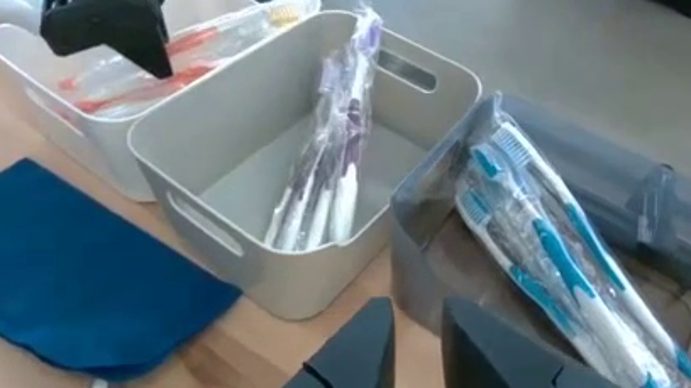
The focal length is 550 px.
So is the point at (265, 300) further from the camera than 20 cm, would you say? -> yes
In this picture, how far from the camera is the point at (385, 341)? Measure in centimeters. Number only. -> 8.2
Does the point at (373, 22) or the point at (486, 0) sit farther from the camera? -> point at (486, 0)
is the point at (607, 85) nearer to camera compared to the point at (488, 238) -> no
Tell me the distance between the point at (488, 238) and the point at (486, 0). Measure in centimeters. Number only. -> 216.4
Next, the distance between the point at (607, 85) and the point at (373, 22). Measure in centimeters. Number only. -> 187.0
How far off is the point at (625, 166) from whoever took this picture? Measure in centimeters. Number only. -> 33.1
